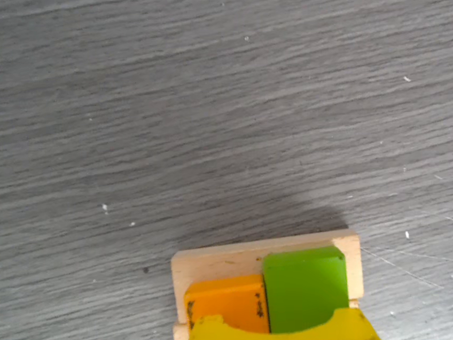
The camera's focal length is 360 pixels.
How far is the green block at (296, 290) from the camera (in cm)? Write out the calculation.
Physical span ≈ 2.9 cm
Edge pixels: (266, 295), (347, 284)
Span in the image = √((347 − 266)² + (295 − 284)²) = 82 px
Distance from the camera = focal length × physical span ÷ span in the image = 360 × 2.9 ÷ 82 = 12.7 cm
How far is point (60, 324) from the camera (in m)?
0.150
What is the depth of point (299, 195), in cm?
15.3
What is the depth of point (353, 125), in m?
0.152
